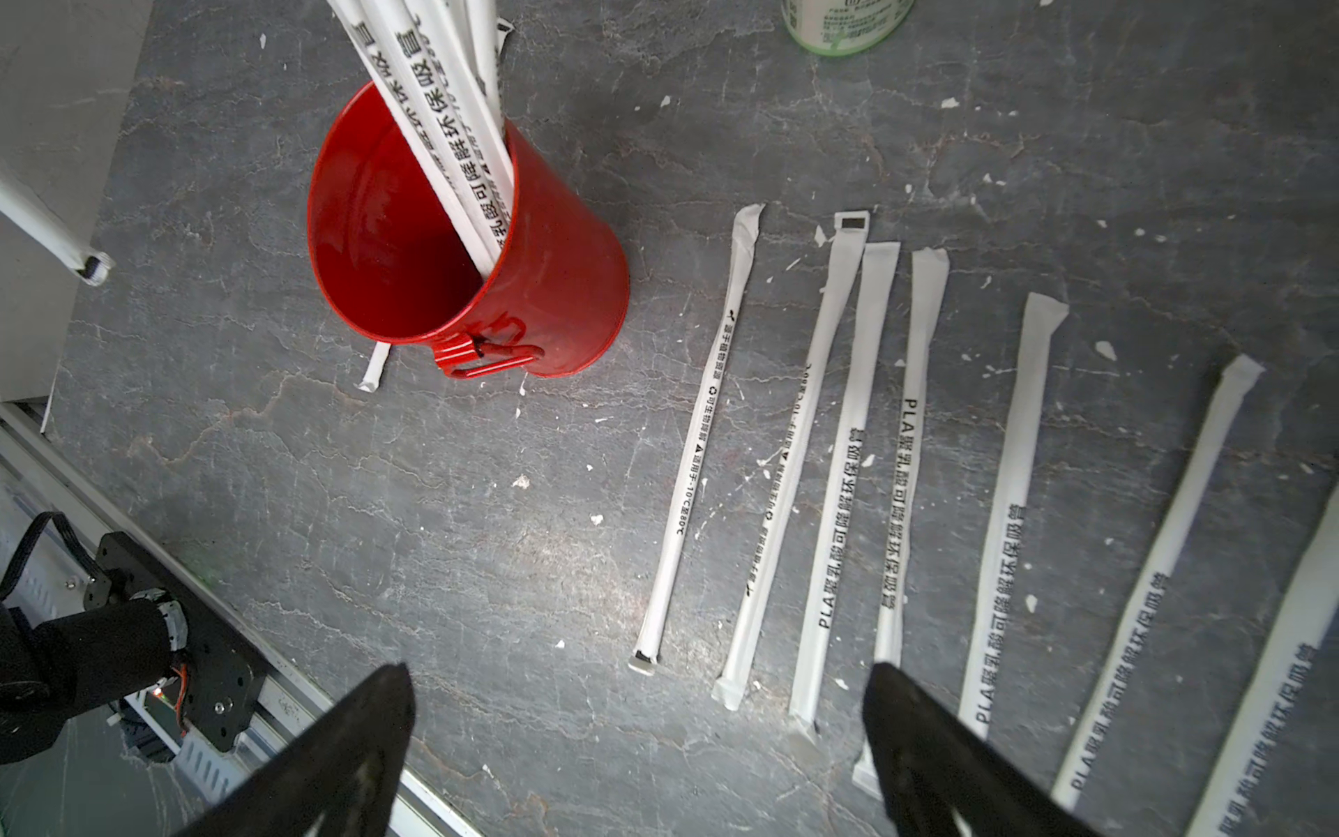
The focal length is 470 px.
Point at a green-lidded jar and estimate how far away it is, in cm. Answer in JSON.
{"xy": [830, 30], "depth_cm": 21.4}
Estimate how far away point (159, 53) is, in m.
0.394
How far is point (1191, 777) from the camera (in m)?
0.187
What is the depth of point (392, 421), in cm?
31.0
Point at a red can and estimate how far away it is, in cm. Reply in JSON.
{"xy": [402, 283], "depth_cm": 21.3}
